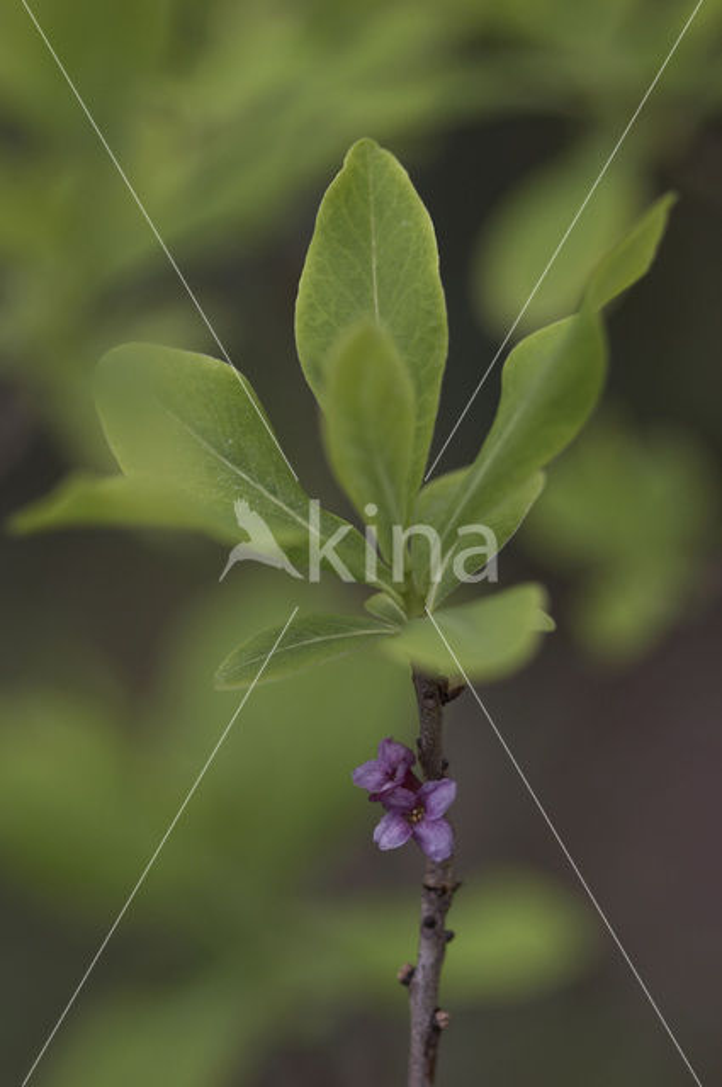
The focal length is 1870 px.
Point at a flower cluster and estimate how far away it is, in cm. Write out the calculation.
Position in the image: (408, 802)
Endpoints: (379, 744), (445, 858)
Apparent size = √((445 − 379)² + (858 − 744)²) = 132 px
Real size ≈ 1.7 cm
Depth = focal length × real size / apparent size = 1870 × 1.7 / 132 = 24.1 cm
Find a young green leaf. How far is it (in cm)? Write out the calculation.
Position in the image: (374, 279)
Endpoints: (357, 143), (411, 483)
Apparent size = √((411 − 357)² + (483 − 143)²) = 344 px
Real size ≈ 4.5 cm
Depth = focal length × real size / apparent size = 1870 × 4.5 / 344 = 24.5 cm
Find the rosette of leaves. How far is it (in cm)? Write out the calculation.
Position in the image: (367, 440)
Endpoints: (16, 527), (653, 257)
Apparent size = √((653 − 16)² + (527 − 257)²) = 692 px
Real size ≈ 8.7 cm
Depth = focal length × real size / apparent size = 1870 × 8.7 / 692 = 23.5 cm
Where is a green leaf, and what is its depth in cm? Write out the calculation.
Position in the image: (196, 459)
Endpoints: (97, 408), (383, 571)
Apparent size = √((383 − 97)² + (571 − 408)²) = 329 px
Real size ≈ 4.2 cm
Depth = focal length × real size / apparent size = 1870 × 4.2 / 329 = 23.9 cm
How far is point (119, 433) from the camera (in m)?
0.233
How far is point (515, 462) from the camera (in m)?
0.222
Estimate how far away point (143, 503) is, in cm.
21.2
